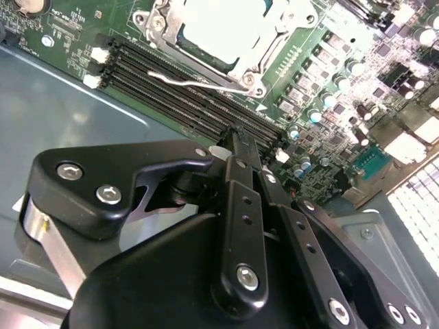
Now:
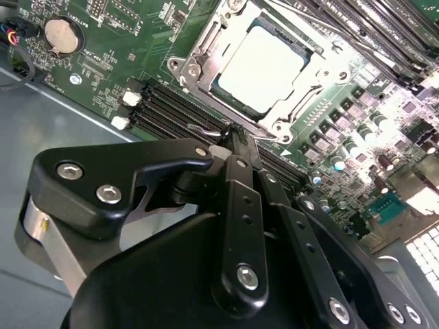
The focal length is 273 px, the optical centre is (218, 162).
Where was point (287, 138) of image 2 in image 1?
[260, 91]
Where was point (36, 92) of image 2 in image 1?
[11, 56]
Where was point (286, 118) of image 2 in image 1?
[256, 68]
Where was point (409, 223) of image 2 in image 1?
[391, 175]
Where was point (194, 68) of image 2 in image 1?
[158, 21]
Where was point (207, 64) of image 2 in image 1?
[170, 14]
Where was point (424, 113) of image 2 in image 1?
[400, 56]
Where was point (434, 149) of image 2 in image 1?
[412, 93]
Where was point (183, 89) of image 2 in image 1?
[150, 44]
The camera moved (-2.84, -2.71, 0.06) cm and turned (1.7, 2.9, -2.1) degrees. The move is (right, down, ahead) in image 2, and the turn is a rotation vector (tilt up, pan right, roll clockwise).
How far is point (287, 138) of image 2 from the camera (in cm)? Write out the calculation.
Match in image 1: (260, 91)
Lens distortion: small
Without the rotation = (260, 91) rotated by (-1.7, -2.9, 2.1) degrees = (248, 101)
Disparity in x = 248 - 287 = -39 px
Pixels from centre = 248 - 218 = 30 px
Depth = (focal length · move right - pixels from centre · move ahead) / disparity = (273 · (-2.84) - 30 · 0.06) / (-39) = (-775.32 - 1.8) / (-39) = -777.12 / (-39) = 19.9 cm
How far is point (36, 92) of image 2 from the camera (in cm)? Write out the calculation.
Match in image 1: (11, 56)
Lens distortion: small
Without the rotation = (11, 56) rotated by (-1.7, -2.9, 2.1) degrees = (-5, 53)
Disparity in x = -5 - 36 = -41 px
Pixels from centre = -5 - 218 = -223 px
Depth = (focal length · move right - pixels from centre · move ahead) / disparity = (273 · (-2.84) - (-223) · 0.06) / (-41) = (-775.32 - (-13.38)) / (-41) = -761.94 / (-41) = 18.6 cm
